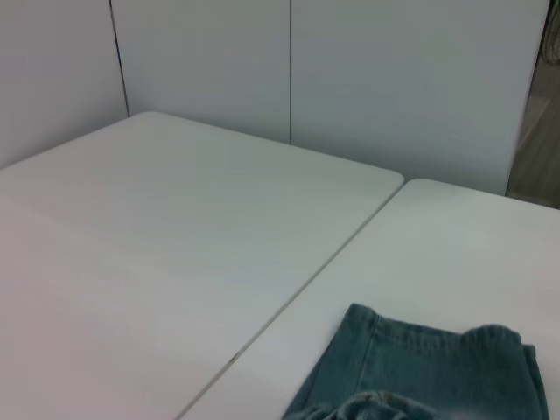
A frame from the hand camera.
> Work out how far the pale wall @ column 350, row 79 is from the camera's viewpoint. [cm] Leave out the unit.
90.3
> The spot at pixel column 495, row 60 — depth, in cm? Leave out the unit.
78.0
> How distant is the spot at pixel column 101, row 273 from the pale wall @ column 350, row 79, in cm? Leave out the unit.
51.5
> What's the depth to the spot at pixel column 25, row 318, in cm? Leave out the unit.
58.9
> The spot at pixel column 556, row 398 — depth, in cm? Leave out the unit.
49.1
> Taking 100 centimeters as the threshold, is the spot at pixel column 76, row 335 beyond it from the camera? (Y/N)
N.
